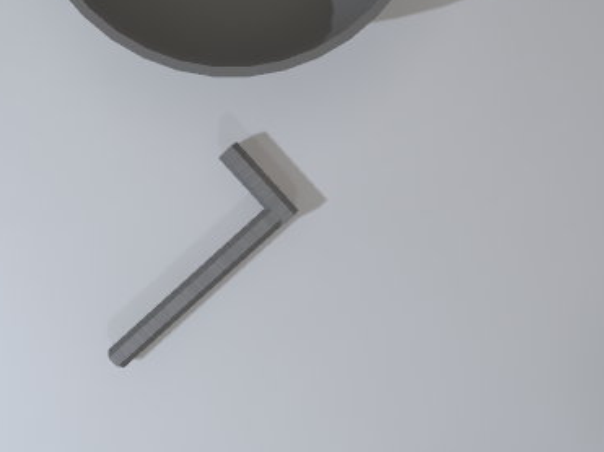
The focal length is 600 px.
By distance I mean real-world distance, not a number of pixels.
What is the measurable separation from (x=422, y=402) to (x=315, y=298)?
0.193ft

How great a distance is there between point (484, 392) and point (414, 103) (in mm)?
115

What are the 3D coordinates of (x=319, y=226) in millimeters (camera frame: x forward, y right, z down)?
(228, 7, 0)

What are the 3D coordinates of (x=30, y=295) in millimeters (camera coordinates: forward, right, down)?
(226, -103, 26)

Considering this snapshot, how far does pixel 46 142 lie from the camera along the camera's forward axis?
0.725ft

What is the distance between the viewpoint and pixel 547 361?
23.6 centimetres

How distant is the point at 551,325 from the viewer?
23.4 cm

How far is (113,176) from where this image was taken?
0.223 metres

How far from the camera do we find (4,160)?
0.725 ft

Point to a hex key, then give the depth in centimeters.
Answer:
(217, 262), 22.0 centimeters

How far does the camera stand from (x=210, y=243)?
22.7 centimetres

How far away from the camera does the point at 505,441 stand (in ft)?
0.782

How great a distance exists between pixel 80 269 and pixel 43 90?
2.69 inches

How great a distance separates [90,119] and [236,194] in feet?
0.201

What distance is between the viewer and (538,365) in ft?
0.773
